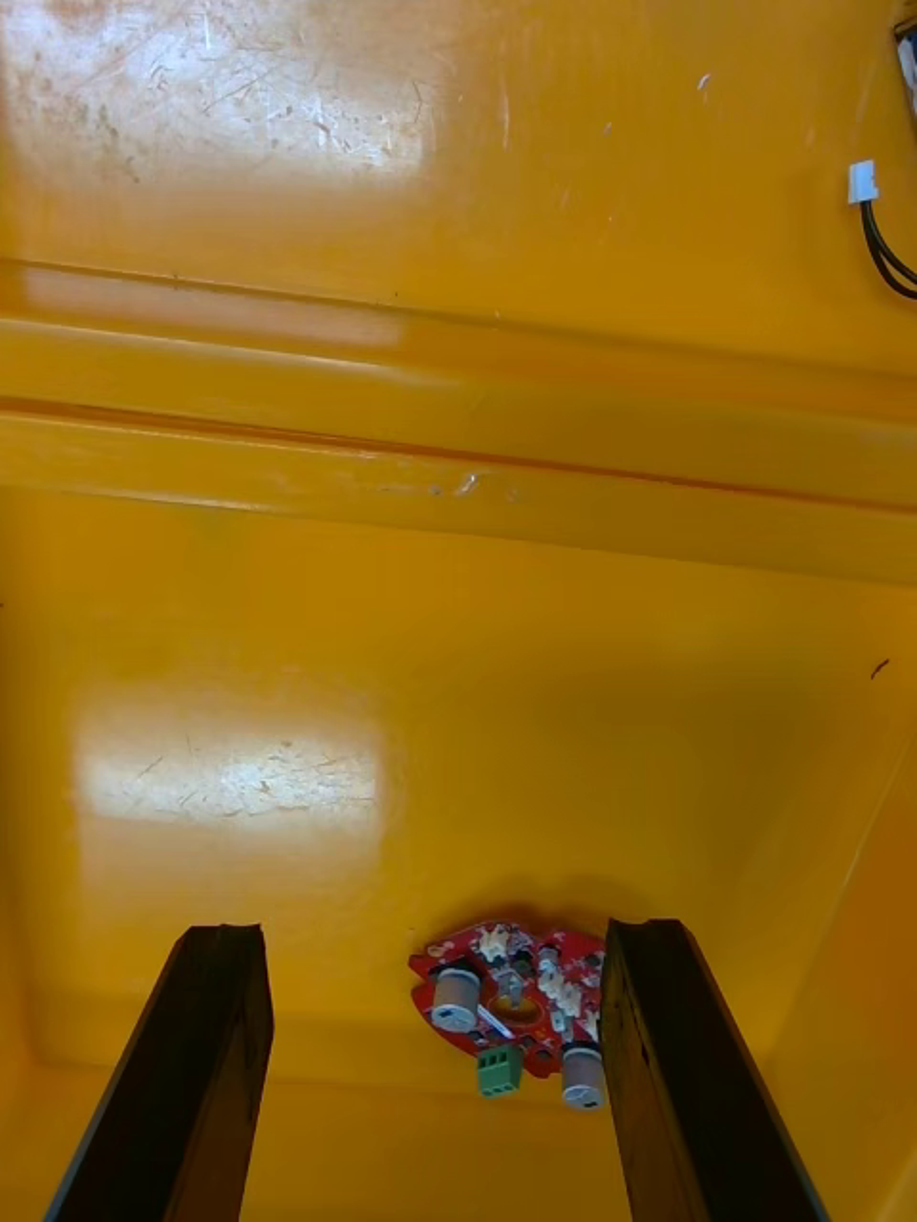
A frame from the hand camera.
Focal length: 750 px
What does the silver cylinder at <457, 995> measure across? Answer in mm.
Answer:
16 millimetres.
